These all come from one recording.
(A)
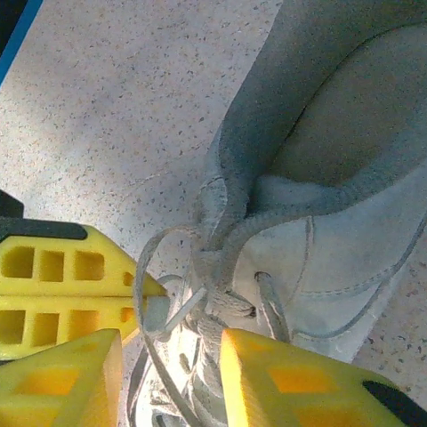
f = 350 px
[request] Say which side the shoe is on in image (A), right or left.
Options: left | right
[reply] right
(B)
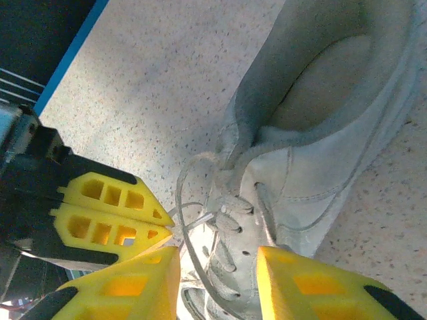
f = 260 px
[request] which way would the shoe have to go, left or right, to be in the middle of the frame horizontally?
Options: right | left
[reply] left
